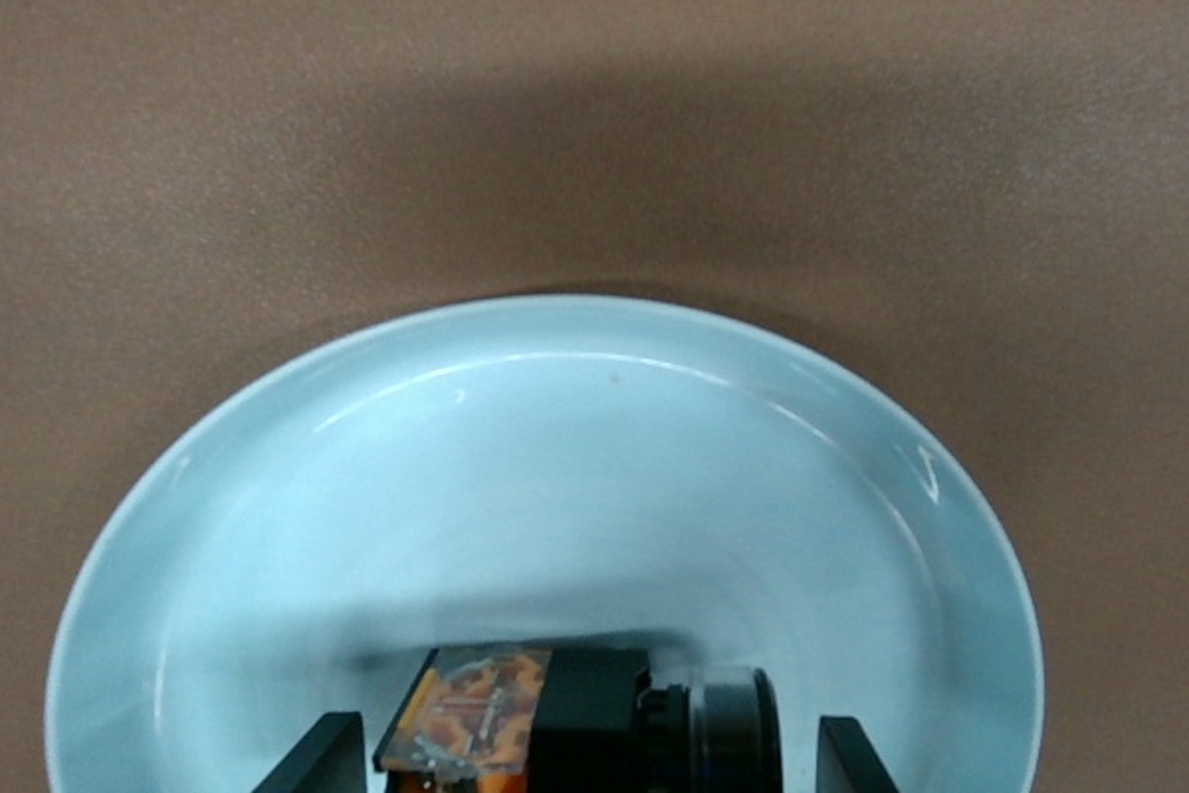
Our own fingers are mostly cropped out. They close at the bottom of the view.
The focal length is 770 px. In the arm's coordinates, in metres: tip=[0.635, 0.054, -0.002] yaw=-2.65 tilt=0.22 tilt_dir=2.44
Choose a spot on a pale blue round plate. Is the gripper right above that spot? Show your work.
Pale blue round plate: at (593, 439)
Going straight down, the gripper lands at: (589, 747)
Error right in the image ~ 0.003 m
Error up in the image ~ 0.072 m
Image right, in the arm's axes = (cos(yaw), sin(yaw)) = (cos(-2.65), sin(-2.65)) = (-0.882, -0.472)
Image up, in the arm's axes = (-sin(yaw), cos(yaw)) = (0.472, -0.882)
Move = error right * image right + error up * image up = 0.003 * (-0.882, -0.472) + 0.072 * (0.472, -0.882) = (0.031, -0.065) m
New position = tip + move = (0.635, 0.054) + (0.031, -0.065) = (0.666, -0.011) m
Length of the move = sqrt(0.031**2 + (-0.065)**2) = 0.072 m
Lined up (within 0.02 m)? 0.072 >= 0.02, so no
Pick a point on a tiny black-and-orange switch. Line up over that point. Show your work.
Tiny black-and-orange switch: at (573, 778)
Going straight down, the gripper lands at: (589, 747)
Error right in the image ~ -0.002 m
Error up in the image ~ 0.023 m (measured in the arm's xy plane; from this camera angle, the point appears below the landing spot)
Image right, in the arm's axes = (cos(yaw), sin(yaw)) = (cos(-2.65), sin(-2.65)) = (-0.882, -0.472)
Image up, in the arm's axes = (-sin(yaw), cos(yaw)) = (0.472, -0.882)
Move = error right * image right + error up * image up = -0.002 * (-0.882, -0.472) + 0.023 * (0.472, -0.882) = (0.013, -0.019) m
New position = tip + move = (0.635, 0.054) + (0.013, -0.019) = (0.648, 0.035) m
Length of the move = sqrt(0.013**2 + (-0.019)**2) = 0.023 m
Lined up before the move (within 0.02 m)? 0.023 >= 0.02, so no
